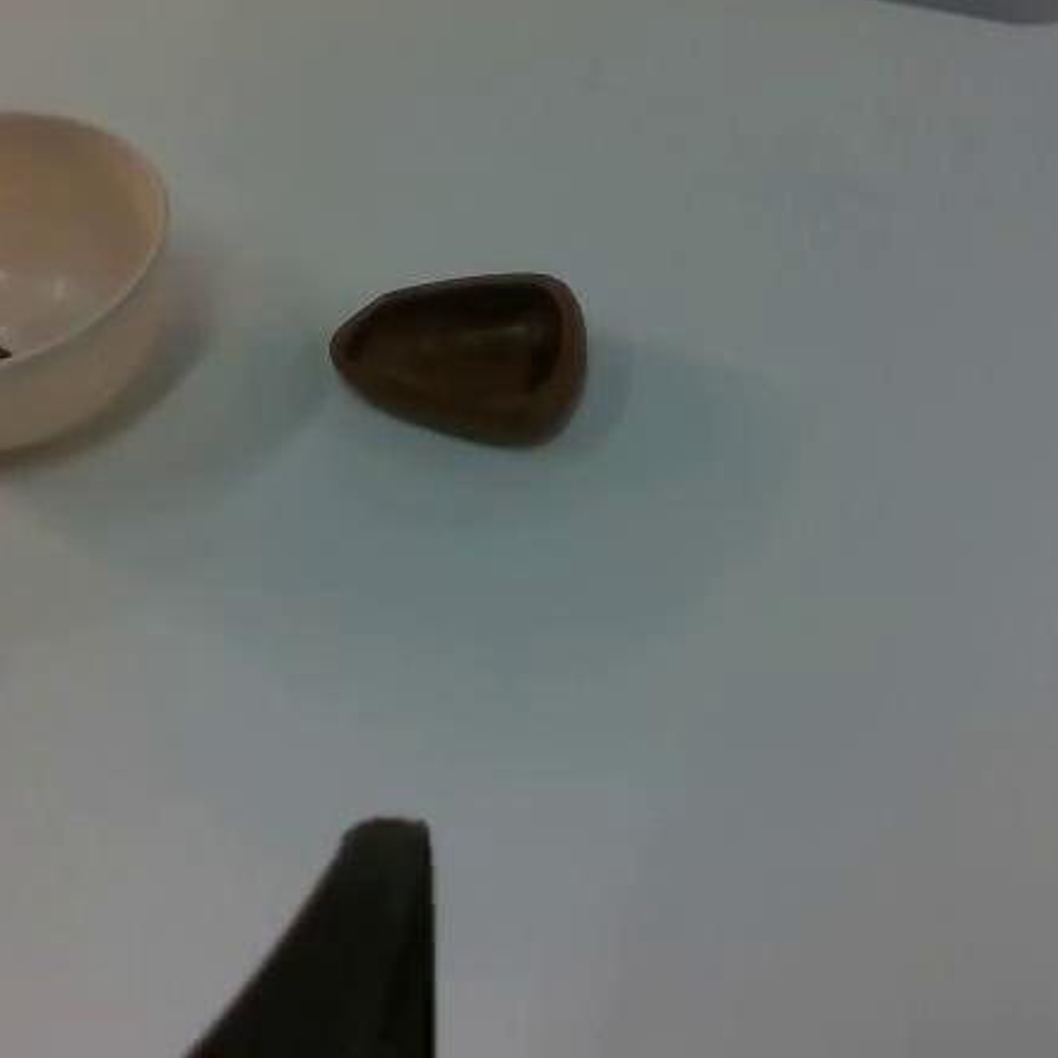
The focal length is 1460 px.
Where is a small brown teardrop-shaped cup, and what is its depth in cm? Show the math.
Location: (474, 359)
Opposite edges: (333, 359), (585, 359)
Apparent size = 585 − 333 = 252 px
Physical size ≈ 9.3 cm
Depth = focal length × physical size / apparent size = 1460 × 9.3 / 252 = 53.9 cm
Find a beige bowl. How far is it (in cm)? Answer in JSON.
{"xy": [8, 229], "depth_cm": 58.0}
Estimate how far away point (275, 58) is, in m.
0.70
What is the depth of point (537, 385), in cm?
53.4
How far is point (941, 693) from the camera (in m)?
0.46
